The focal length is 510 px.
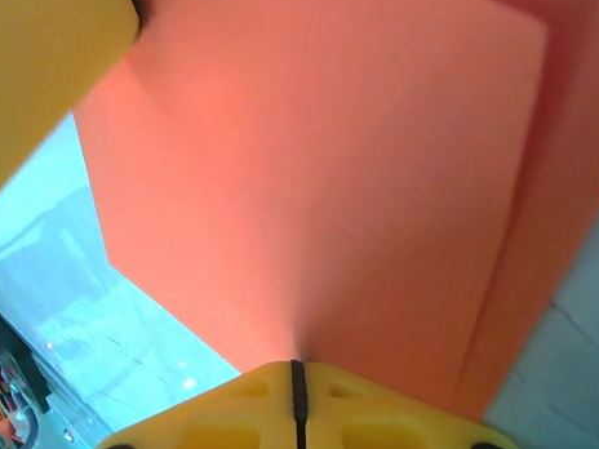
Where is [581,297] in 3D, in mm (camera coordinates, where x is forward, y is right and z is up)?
(50, 28, -7)

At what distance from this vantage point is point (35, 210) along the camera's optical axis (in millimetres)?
161

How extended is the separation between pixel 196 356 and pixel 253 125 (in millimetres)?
79

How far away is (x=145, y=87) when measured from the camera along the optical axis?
0.083 meters

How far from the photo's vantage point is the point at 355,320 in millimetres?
77

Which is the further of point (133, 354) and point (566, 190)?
point (133, 354)

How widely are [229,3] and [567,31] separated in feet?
0.127

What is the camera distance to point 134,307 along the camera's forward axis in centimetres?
14.3

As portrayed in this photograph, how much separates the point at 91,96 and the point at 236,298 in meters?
0.049

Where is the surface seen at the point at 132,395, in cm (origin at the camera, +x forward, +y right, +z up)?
(19.8, -6.5, -6.6)

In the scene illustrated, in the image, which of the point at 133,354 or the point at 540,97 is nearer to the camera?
the point at 540,97

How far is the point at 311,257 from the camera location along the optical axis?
0.077 m

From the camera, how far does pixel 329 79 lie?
2.24 inches

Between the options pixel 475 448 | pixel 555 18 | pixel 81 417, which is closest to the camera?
pixel 555 18

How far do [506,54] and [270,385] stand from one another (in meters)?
0.059

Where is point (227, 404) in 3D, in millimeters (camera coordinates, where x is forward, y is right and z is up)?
(74, -10, -26)

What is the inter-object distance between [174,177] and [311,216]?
32 mm

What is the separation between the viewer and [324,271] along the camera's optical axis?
0.076 m

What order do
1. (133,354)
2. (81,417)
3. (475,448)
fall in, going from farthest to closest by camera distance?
(81,417), (133,354), (475,448)

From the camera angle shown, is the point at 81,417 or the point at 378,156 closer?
the point at 378,156

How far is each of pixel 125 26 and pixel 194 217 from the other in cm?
3.7

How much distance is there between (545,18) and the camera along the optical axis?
3.9 cm

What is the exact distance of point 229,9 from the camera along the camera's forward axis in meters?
0.061
